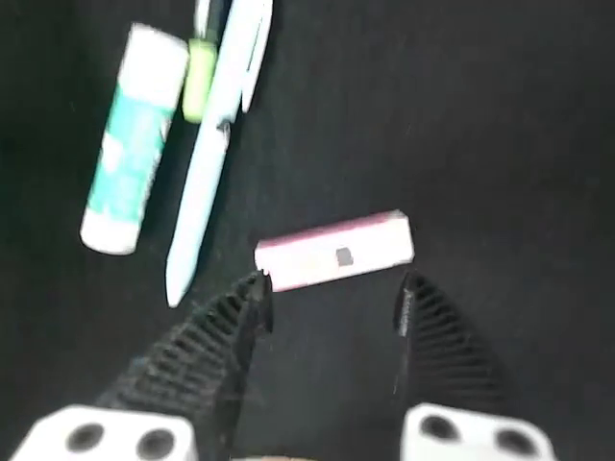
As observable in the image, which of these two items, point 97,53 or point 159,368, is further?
point 97,53

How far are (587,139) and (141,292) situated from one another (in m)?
0.19

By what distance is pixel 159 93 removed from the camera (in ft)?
0.49

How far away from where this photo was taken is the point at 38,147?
0.550 ft

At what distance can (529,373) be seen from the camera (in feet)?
0.61

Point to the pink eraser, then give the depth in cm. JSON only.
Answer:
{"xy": [333, 251], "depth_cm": 15.7}

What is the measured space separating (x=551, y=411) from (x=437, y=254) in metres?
0.09

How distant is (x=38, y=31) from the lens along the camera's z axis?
0.16 m

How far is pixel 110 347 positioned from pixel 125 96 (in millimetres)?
105

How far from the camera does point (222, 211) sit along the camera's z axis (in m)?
0.17

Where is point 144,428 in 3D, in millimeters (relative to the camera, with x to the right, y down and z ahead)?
(-29, 34, 74)

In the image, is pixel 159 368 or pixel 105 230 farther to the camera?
pixel 105 230

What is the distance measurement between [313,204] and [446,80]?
0.223ft

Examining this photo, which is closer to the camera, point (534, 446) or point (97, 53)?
point (534, 446)

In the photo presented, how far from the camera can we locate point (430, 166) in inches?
6.62

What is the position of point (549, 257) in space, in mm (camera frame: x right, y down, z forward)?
(94, 11, 175)

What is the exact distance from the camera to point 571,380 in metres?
0.19

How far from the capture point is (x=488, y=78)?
0.16 m
